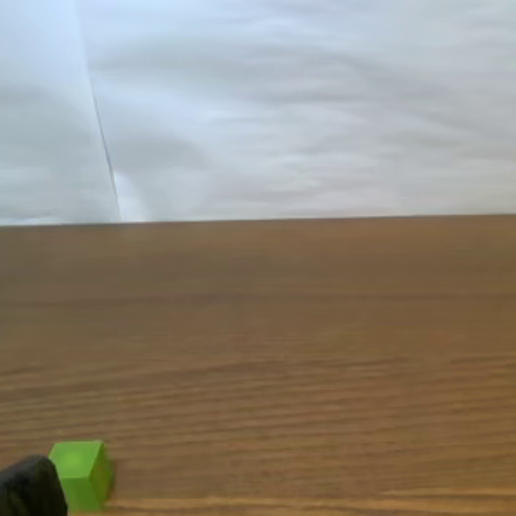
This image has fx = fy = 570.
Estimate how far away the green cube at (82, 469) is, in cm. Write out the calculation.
Actual size ≈ 3.9 cm
Endpoints: (74, 441), (94, 511)
Size in the image = √((94 - 74)² + (511 - 441)²) = 73 px
Distance = focal length × actual size / size in the image = 570 × 3.9 / 73 = 30.5 cm
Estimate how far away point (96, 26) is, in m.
0.530
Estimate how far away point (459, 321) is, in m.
0.458
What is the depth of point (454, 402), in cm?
37.4
